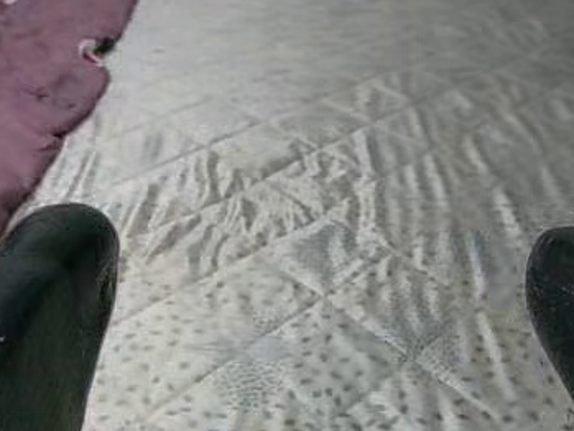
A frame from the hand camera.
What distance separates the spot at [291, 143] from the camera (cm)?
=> 83 centimetres
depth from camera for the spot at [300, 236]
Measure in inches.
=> 27 inches
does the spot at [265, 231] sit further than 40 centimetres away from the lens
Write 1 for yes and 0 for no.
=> 1
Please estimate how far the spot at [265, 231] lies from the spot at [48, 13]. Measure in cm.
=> 65 centimetres
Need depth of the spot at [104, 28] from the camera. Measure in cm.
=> 107 centimetres
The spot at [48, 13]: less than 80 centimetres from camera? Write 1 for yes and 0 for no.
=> 0
